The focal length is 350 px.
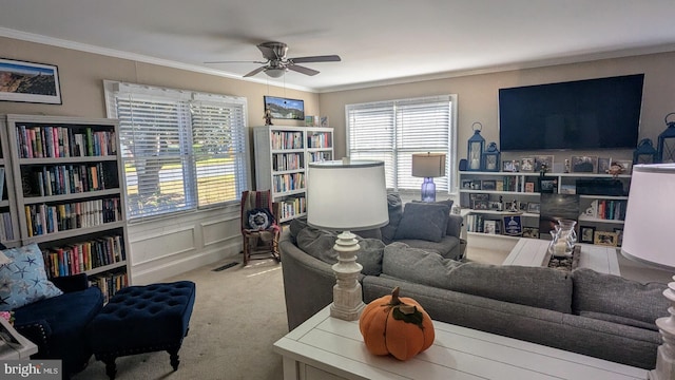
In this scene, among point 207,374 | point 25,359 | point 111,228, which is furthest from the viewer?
point 111,228

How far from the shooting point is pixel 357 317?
1498 millimetres

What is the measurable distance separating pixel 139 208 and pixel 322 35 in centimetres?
257

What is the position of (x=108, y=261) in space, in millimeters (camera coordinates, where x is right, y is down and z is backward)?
(-2056, 638, -3143)

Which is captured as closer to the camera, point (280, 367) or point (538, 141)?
point (280, 367)

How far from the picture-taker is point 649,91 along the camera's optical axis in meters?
3.84

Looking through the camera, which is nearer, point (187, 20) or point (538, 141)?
point (187, 20)

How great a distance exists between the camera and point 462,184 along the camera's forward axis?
16.0 feet

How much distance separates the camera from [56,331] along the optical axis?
199 cm

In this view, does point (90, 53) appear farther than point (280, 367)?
Yes

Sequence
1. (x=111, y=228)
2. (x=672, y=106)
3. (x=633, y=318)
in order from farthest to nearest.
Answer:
(x=672, y=106), (x=111, y=228), (x=633, y=318)

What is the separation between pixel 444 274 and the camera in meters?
1.56

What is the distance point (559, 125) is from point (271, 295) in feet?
12.8

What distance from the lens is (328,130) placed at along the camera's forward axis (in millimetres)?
5789

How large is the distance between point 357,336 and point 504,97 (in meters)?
4.17

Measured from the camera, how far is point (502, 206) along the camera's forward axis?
4.68 m

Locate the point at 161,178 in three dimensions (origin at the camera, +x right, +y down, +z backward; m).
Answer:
(-1.94, -0.12, -3.87)

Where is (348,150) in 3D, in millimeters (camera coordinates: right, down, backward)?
(189, -676, -5996)

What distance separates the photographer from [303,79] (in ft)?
16.6

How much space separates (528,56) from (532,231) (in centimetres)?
215

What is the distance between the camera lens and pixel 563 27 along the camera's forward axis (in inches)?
117

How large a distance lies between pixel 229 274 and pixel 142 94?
6.97ft

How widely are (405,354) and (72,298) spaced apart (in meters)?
2.34
